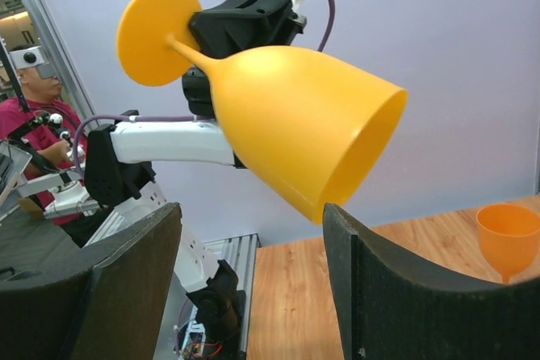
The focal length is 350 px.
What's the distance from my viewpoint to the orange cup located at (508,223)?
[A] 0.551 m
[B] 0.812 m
[A]
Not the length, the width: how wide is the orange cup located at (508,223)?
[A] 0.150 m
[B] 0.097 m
[B]
